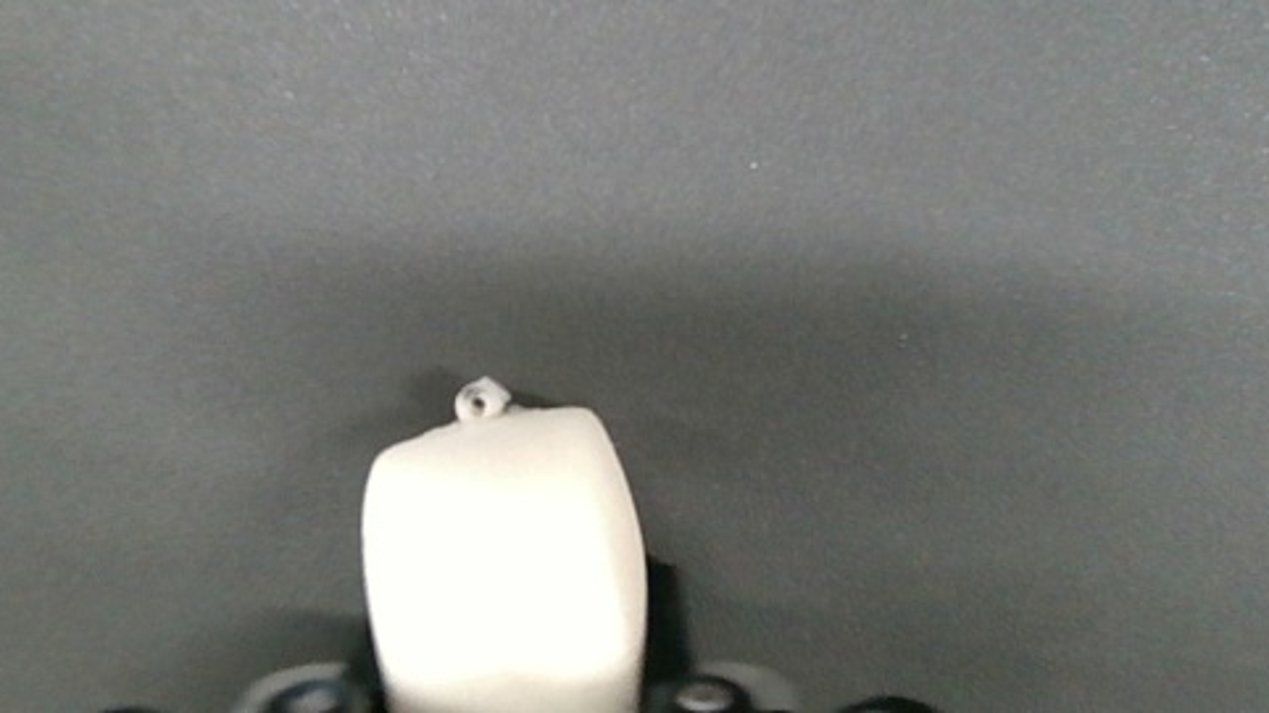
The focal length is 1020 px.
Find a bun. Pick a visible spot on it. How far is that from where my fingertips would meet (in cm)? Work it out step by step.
Where the fingertips would meet: at (536, 667), depth ≈ 16.4 cm
Bun: at (498, 656), depth ≈ 11.9 cm
Ahead = object depth − fingertip depth = 11.9 − 16.4 = -4.5 cm
Right of the fingertips ≈ -0.2 cm
Down from the fingertips ≈ -1.8 cm
Total distance = √(ahead² + right² + down²) = √((-4.5)² + (-0.2)² + (-1.8)²) = 4.9 cm
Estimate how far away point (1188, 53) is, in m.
0.15
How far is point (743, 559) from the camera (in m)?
0.16
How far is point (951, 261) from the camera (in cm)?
15.0
